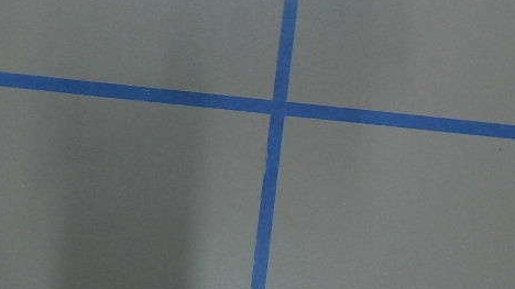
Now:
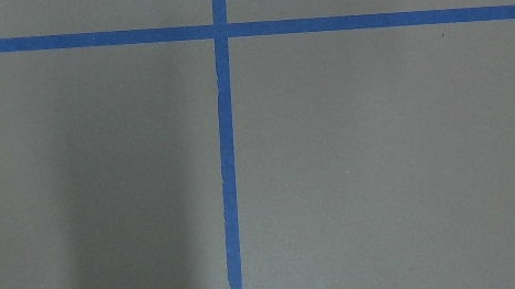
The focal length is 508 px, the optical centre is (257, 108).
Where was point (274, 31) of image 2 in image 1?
[333, 117]
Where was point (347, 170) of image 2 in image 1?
[385, 272]
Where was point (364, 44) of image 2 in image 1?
[422, 145]
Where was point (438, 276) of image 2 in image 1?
out of view
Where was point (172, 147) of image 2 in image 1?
[209, 220]
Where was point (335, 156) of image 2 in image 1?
[375, 255]
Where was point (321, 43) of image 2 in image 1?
[379, 137]
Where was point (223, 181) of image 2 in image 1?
[257, 264]
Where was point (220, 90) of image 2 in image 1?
[268, 168]
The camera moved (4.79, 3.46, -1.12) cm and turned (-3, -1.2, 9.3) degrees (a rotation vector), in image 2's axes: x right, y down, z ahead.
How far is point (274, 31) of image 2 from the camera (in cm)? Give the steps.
In image 1: (333, 117)
Lens distortion: small
Corrected for the turn = (333, 117) rotated by (3, 1.2, -9.3) degrees = (342, 77)
Shift in x = 342 - 274 = 68 px
Pixels from centre = 342 - 257 = 85 px
Depth = (focal length · move right - pixels from centre · move ahead) / shift = (508 · 4.79 - 85 · (-1.12)) / 68 = (2433.32 - (-95.2)) / 68 = 2528.52 / 68 = 37.2 cm
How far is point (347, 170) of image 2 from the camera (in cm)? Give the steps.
In image 1: (385, 272)
Lens distortion: small
Corrected for the turn = (385, 272) rotated by (3, 1.2, -9.3) degrees = (417, 221)
Shift in x = 417 - 347 = 70 px
Pixels from centre = 417 - 257 = 160 px
Depth = (focal length · move right - pixels from centre · move ahead) / shift = (508 · 4.79 - 160 · (-1.12)) / 70 = (2433.32 - (-179.2)) / 70 = 2612.52 / 70 = 37.3 cm
